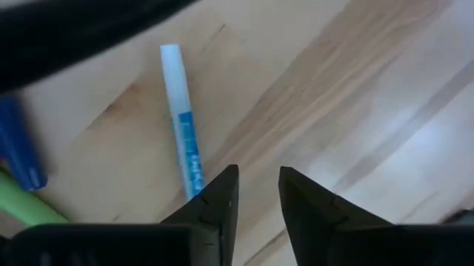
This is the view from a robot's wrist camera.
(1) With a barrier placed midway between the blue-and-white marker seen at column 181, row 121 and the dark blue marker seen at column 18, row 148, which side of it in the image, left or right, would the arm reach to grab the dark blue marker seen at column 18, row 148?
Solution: Left.
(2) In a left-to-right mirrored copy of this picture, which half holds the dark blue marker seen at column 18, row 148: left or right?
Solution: Right.
